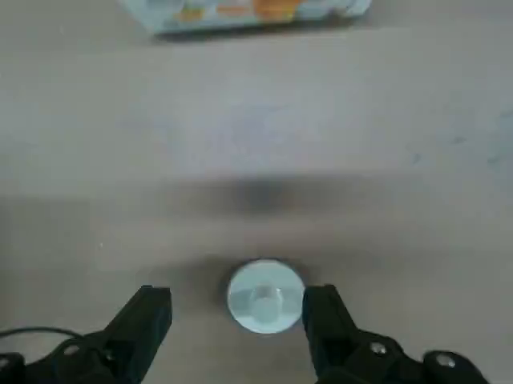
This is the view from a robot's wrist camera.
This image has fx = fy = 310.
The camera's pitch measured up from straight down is 7°.
